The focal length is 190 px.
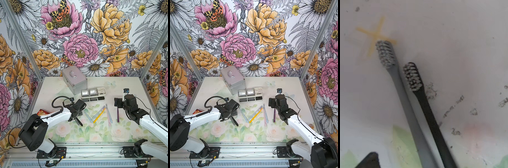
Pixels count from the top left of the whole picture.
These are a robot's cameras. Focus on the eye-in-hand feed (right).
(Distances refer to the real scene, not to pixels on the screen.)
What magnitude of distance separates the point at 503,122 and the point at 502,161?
0.090ft

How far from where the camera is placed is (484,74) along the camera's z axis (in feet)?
0.46

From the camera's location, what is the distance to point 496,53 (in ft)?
0.46

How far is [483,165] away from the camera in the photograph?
0.475 ft

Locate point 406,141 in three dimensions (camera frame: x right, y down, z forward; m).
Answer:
(-0.012, 0.040, 0.153)

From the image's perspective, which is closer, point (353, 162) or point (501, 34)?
point (501, 34)

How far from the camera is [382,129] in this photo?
0.508ft

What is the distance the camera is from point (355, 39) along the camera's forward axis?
15.5cm

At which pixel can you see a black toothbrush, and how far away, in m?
(432,119), 0.147 m

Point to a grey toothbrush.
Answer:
[413, 122]

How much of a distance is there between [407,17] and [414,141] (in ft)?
0.30

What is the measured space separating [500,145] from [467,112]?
0.03 m

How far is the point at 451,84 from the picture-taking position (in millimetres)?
145

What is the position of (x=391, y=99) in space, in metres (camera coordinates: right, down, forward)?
(-0.024, 0.010, 0.153)

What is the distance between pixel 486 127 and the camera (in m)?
0.14

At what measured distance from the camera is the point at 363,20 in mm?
153
